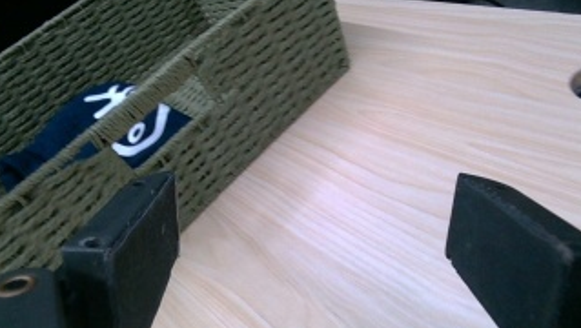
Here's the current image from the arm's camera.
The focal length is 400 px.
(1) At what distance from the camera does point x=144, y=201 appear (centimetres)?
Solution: 8.1 centimetres
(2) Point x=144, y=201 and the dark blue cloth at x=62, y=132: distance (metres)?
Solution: 0.377 metres
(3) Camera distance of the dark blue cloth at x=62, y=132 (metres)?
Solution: 0.396 metres
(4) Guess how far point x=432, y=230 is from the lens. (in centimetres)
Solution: 26.8 centimetres
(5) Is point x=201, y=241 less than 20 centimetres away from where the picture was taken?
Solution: no
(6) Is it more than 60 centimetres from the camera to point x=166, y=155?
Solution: no
